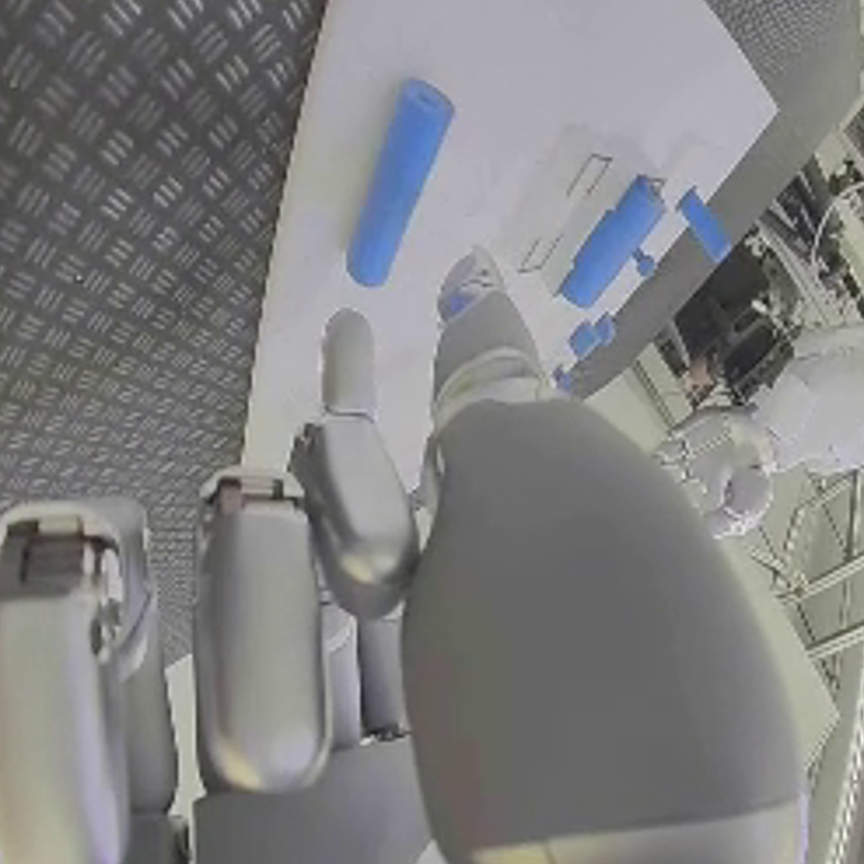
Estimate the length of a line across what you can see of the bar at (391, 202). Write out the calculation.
Actual size ≈ 5.0 cm
Edge pixels: (364, 285), (431, 86)
Apparent size = √((431 − 364)² + (285 − 86)²) = 210 px
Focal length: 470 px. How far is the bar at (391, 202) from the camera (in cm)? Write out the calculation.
Depth = focal length × actual size / apparent size = 470 × 5.0 / 210 = 11.2 cm
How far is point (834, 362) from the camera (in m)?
0.353
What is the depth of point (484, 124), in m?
0.136
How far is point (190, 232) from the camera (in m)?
0.106
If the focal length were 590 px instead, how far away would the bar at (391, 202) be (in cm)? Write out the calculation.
Depth = focal length × actual size / apparent size = 590 × 5.0 / 210 = 14.0 cm
